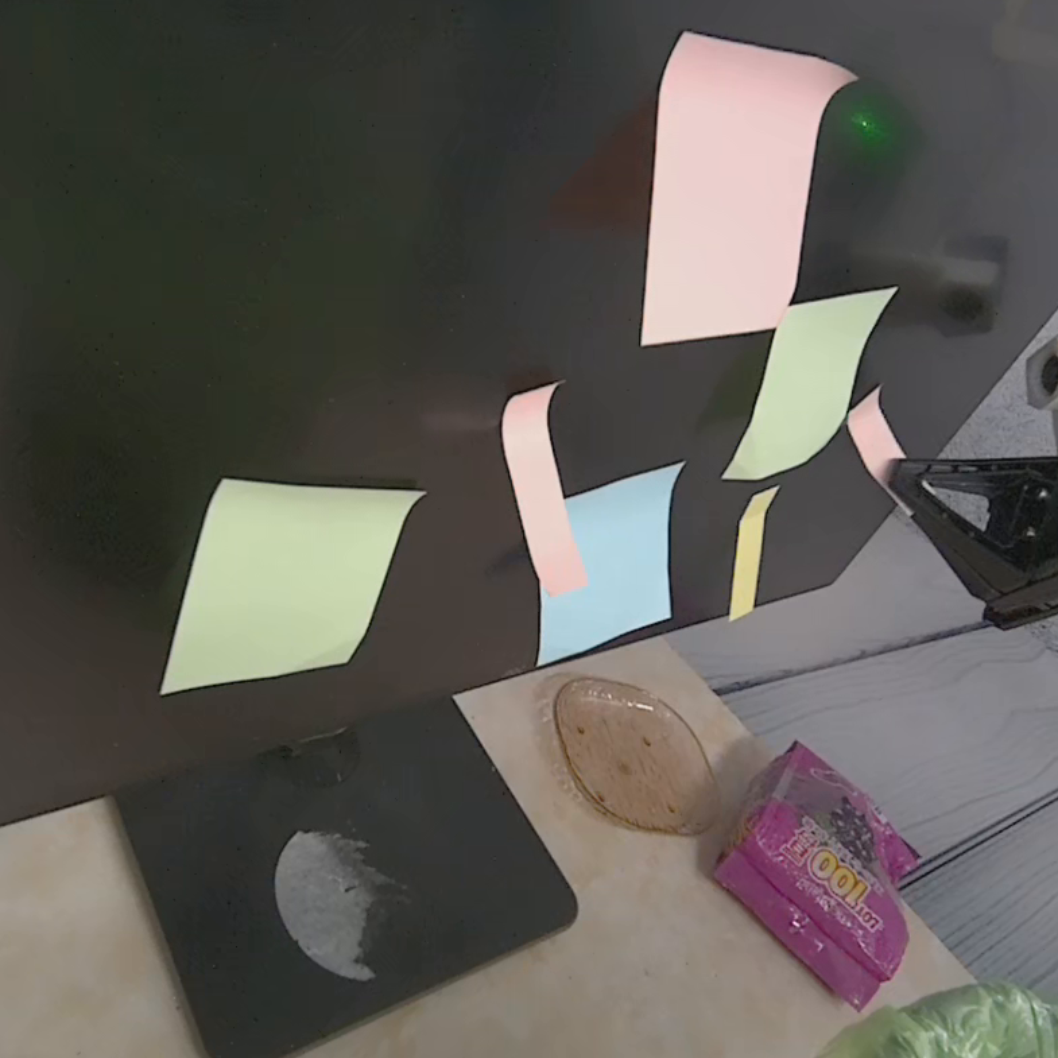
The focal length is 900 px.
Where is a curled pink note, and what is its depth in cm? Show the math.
Pixel: (739, 108)
Opposite edges: (693, 338), (765, 49)
Size in pixels = sqrt((765 - 693)^2 + (338 - 49)^2) = 298 px
Real size ≈ 9.0 cm
Depth = focal length * real size / size in pixels = 900 * 9.0 / 298 = 27.2 cm
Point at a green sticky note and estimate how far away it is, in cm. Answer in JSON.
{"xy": [290, 546], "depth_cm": 29.3}
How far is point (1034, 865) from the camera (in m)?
0.73
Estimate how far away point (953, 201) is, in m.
0.36
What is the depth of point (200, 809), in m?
0.50
